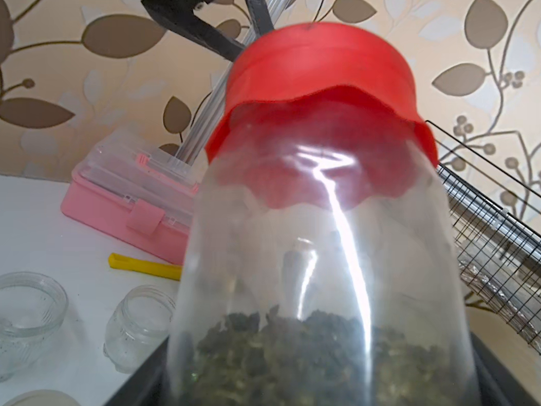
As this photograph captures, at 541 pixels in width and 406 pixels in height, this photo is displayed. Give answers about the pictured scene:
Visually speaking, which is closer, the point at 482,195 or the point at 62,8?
the point at 482,195

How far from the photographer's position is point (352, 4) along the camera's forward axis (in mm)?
720

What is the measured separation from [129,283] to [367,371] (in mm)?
615

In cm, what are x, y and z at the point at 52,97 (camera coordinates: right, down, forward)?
(-41.2, -19.3, 71.0)

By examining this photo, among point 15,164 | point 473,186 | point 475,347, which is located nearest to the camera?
point 475,347

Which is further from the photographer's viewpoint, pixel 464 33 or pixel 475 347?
pixel 464 33

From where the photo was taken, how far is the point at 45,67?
66.8cm

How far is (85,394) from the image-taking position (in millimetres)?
447

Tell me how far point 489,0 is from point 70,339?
0.818 m

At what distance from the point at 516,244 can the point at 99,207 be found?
27.35 inches

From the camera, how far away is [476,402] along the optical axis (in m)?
0.071

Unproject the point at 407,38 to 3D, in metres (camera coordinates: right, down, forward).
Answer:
(0.278, -0.309, 0.636)

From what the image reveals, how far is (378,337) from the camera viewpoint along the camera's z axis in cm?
6.8

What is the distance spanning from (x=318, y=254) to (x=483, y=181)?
1.896 feet

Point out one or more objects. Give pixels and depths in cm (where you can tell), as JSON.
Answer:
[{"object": "clear jar", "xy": [322, 283]}, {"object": "empty lidless jar", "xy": [11, 326], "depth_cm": 40.1}, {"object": "yellow strip", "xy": [141, 266], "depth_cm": 65.3}]

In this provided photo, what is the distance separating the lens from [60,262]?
1.931 ft

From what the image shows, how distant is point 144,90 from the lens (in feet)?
2.619

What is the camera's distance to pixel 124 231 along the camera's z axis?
27.09 inches
